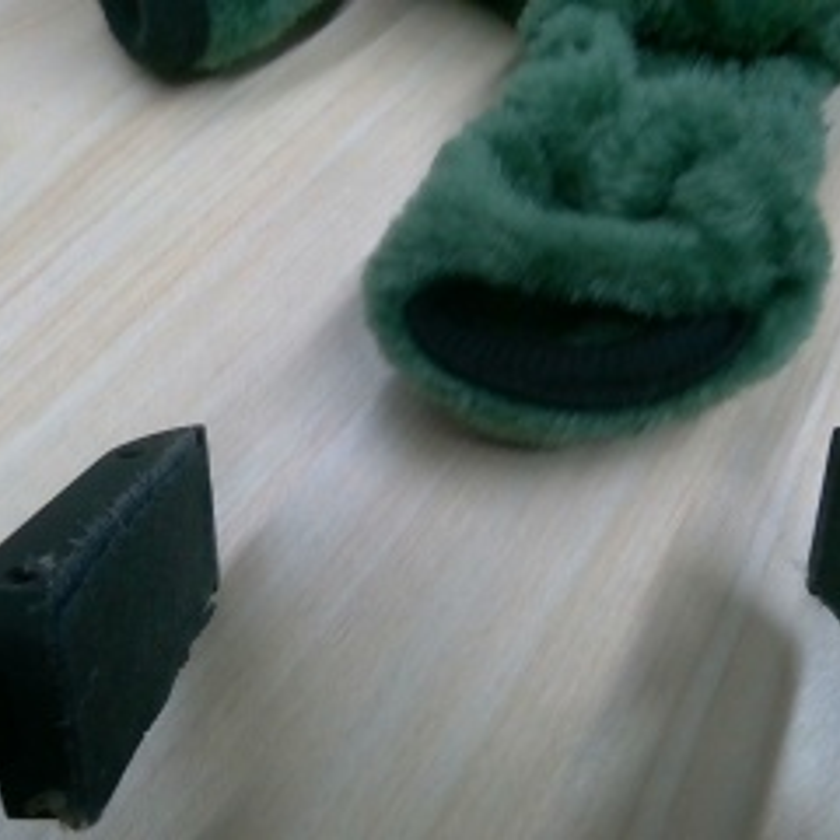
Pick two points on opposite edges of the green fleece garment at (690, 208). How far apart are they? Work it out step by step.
True size ≈ 5.4 cm
Opposite edges: (477, 119), (829, 266)
Size in pixels = √((829 - 477)² + (266 - 119)²) = 381 px
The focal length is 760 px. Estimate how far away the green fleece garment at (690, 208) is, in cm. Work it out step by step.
Distance from the camera = focal length · true size / size in pixels = 760 · 5.4 / 381 = 10.8 cm
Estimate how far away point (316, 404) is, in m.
0.121
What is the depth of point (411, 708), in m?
0.101
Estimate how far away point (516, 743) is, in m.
0.099
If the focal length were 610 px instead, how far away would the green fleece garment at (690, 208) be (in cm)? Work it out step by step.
Distance from the camera = focal length · true size / size in pixels = 610 · 5.4 / 381 = 8.6 cm
